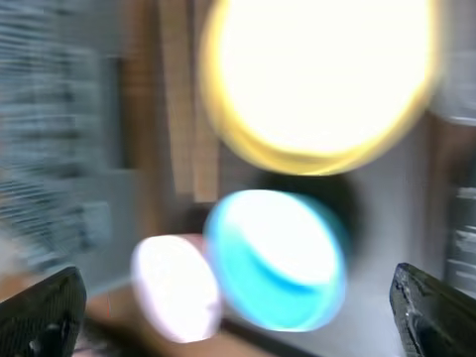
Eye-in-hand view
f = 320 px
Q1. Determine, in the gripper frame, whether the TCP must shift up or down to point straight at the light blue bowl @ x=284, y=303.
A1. down

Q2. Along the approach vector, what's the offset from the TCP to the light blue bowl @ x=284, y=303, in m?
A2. around 0.145 m

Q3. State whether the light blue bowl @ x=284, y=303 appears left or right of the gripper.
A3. right

